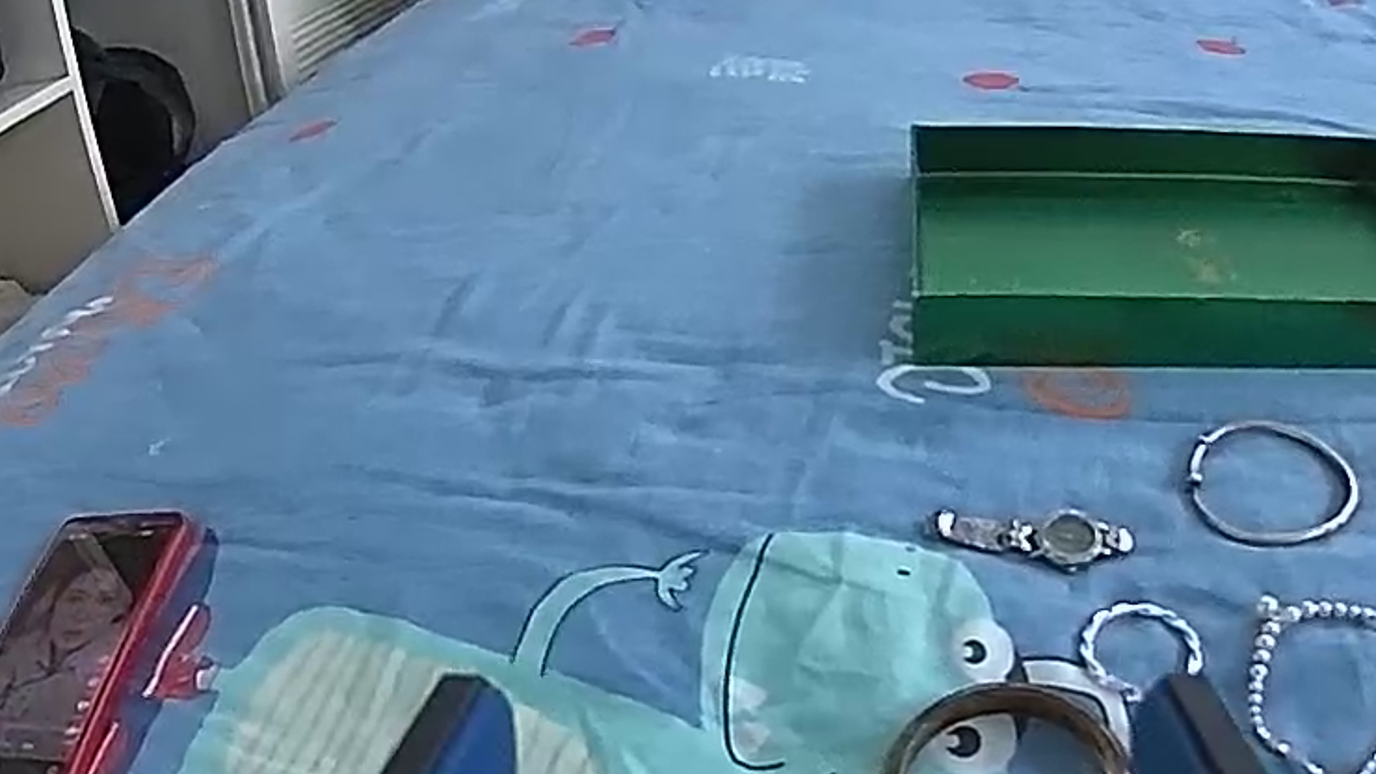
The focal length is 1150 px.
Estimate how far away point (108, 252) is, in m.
0.735
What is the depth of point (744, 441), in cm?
45.7
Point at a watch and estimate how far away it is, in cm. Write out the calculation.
Location: (1073, 538)
Edge pixels: (938, 540), (1133, 540)
Size in pixels = 1133 - 938 = 195 px
True size ≈ 7.1 cm
Distance = focal length * true size / size in pixels = 1150 * 7.1 / 195 = 41.9 cm
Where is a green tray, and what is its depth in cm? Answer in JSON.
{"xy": [1051, 244], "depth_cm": 58.8}
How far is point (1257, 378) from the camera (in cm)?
47.3
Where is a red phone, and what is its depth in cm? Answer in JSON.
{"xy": [101, 613], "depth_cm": 38.9}
